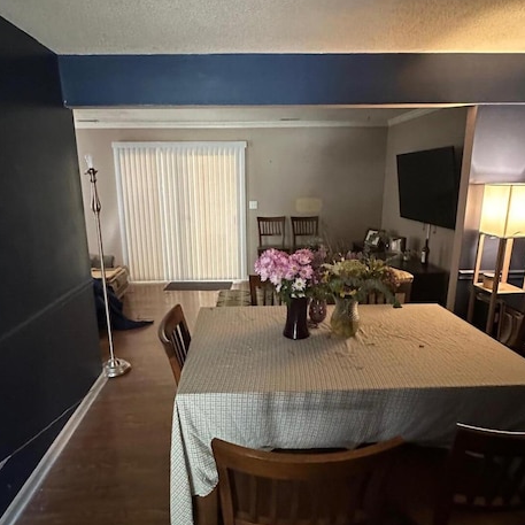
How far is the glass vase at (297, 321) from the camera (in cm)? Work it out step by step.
Edges: (295, 297), (296, 340)
Real size ≈ 21.0 cm
Size in pixels = √((296 - 295)² + (340 - 297)²) = 43 px
Focal length ≈ 370 px
Distance from the camera = focal length × real size / size in pixels = 370 × 21.0 / 43 = 180.7 cm
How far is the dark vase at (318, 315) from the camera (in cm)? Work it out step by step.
Edges: (317, 298), (316, 328)
Real size ≈ 15.8 cm
Size in pixels = √((317 - 316)² + (328 - 298)²) = 30 px
Distance from the camera = focal length × real size / size in pixels = 370 × 15.8 / 30 = 194.9 cm
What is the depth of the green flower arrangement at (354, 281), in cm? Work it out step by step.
Edges: (319, 277), (398, 285)
Real size ≈ 37.6 cm
Size in pixels = √((398 - 319)² + (285 - 277)²) = 79 px
Distance from the camera = focal length × real size / size in pixels = 370 × 37.6 / 79 = 176.1 cm
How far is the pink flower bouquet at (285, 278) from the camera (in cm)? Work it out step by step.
Edges: (254, 273), (316, 273)
Real size ≈ 27.7 cm
Size in pixels = 316 - 254 = 62 px
Distance from the camera = focal length × real size / size in pixels = 370 × 27.7 / 62 = 165.3 cm
